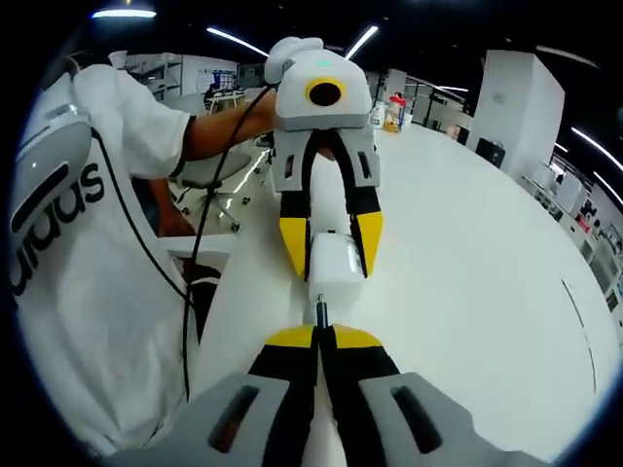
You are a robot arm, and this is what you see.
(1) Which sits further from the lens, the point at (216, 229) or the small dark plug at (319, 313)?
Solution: point at (216, 229)
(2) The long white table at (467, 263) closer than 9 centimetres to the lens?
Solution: No
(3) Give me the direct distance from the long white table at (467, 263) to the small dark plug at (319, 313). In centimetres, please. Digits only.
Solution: 19.4
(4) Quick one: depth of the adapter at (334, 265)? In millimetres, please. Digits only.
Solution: 139
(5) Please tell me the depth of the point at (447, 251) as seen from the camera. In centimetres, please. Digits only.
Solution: 21.4
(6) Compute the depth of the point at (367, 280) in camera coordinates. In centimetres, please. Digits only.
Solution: 17.2
